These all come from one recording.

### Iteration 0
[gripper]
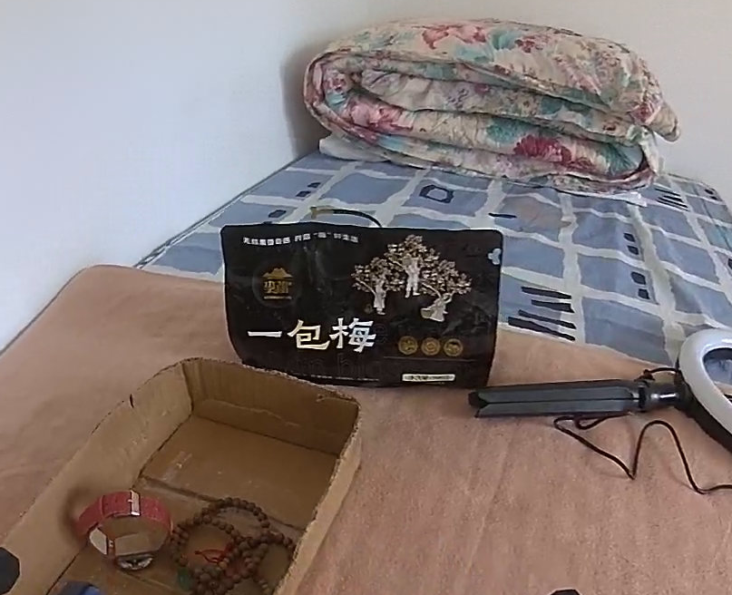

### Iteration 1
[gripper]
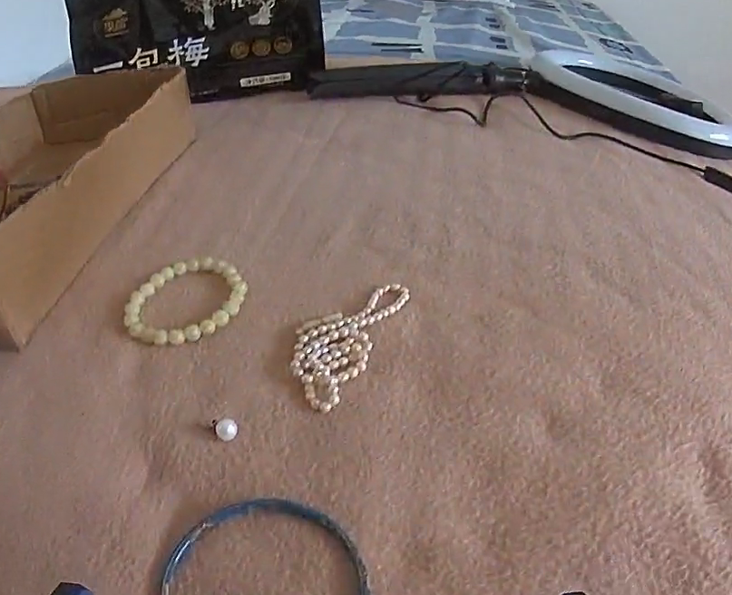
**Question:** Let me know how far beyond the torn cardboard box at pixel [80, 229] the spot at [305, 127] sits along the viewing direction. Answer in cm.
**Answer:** 15.7 cm

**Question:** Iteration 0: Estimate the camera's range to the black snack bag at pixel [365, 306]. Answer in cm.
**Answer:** 48.1 cm

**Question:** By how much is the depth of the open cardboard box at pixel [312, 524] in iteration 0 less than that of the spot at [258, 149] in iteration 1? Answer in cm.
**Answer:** 10.6 cm

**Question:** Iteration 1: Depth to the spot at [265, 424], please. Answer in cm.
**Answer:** 21.2 cm

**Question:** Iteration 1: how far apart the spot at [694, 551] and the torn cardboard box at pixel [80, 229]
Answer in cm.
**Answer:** 33.2 cm

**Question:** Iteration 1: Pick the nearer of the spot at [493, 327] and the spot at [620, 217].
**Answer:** The spot at [493, 327]

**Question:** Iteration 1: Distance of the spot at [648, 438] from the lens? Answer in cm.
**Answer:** 21.1 cm

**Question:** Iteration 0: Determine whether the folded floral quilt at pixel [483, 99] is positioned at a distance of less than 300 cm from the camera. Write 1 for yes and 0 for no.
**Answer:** 1

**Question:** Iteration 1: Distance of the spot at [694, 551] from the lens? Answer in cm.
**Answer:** 16.9 cm

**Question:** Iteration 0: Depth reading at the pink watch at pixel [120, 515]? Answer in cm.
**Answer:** 30.1 cm

